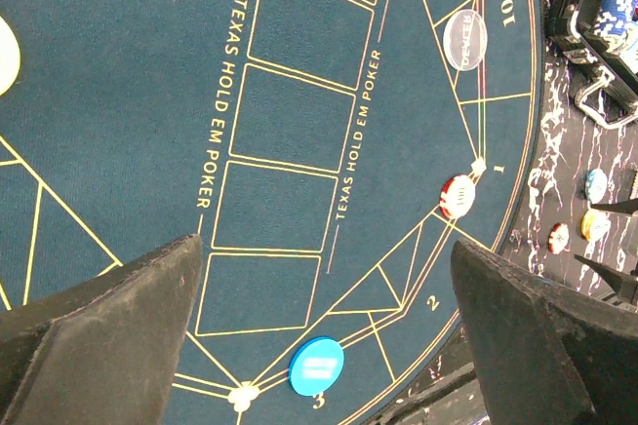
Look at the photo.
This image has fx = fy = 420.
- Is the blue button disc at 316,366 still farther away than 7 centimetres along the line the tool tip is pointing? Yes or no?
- No
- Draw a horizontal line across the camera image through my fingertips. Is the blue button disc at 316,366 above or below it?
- Below
